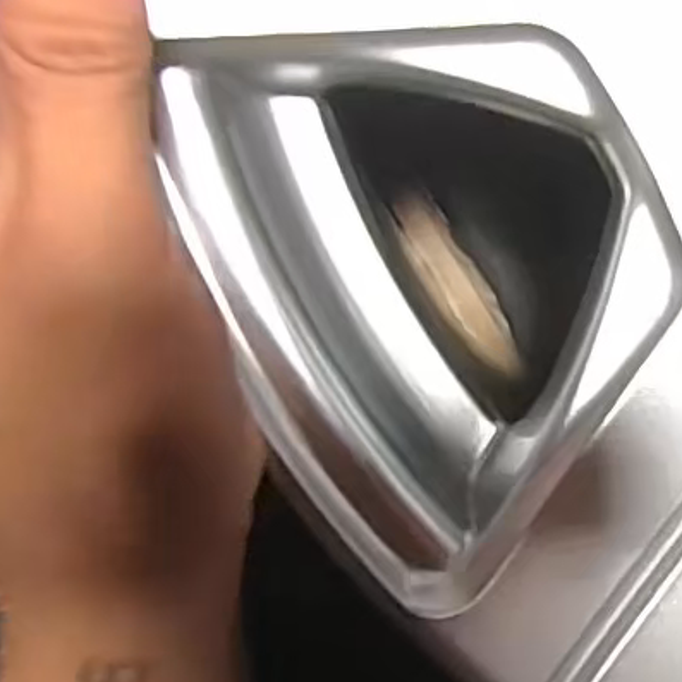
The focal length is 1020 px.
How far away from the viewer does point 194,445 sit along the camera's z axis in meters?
0.185

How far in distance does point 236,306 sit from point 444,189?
0.752 ft

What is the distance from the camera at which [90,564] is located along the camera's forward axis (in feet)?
0.600

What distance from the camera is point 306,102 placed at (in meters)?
0.251

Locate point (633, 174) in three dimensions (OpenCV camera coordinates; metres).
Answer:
(0.066, -0.038, 0.223)

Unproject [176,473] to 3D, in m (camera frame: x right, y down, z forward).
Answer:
(-0.027, 0.022, 0.183)

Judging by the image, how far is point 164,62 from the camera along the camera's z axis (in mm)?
219

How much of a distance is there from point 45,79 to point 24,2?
11mm

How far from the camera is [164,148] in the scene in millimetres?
225

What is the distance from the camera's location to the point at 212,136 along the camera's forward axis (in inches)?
9.03

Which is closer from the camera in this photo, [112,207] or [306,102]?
[112,207]

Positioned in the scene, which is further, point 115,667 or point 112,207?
point 115,667

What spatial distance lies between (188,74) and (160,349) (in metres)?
0.078

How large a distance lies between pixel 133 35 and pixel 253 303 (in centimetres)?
7.7

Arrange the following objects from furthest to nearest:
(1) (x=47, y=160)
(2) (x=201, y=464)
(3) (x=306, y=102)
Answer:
(3) (x=306, y=102)
(2) (x=201, y=464)
(1) (x=47, y=160)

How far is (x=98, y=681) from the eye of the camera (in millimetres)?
198

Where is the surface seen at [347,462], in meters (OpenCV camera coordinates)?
(0.002, 0.027, 0.234)

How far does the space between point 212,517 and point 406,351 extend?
0.078 m

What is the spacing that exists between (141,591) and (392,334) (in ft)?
0.308

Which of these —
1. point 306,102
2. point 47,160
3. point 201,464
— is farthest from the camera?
point 306,102

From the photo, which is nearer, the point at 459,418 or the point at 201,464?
the point at 201,464

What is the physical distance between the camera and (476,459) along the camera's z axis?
0.846ft

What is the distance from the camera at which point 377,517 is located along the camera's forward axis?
233 millimetres
